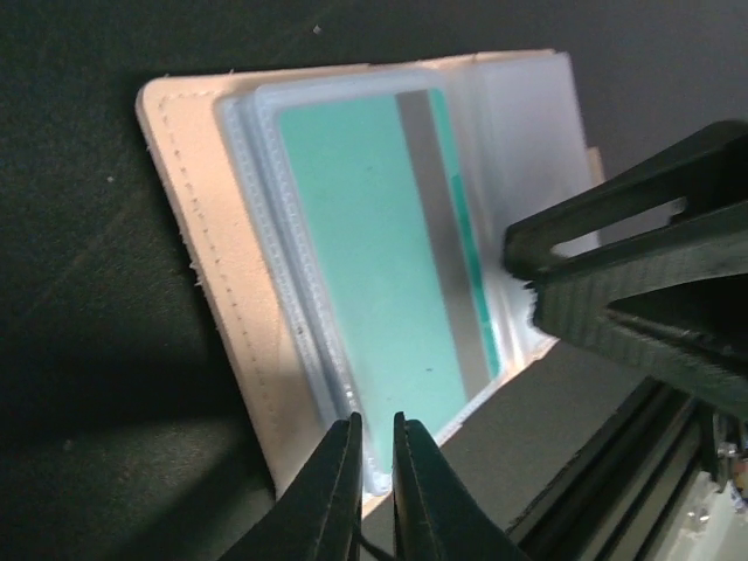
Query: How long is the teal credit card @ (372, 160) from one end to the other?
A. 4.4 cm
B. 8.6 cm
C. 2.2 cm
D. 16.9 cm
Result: B.
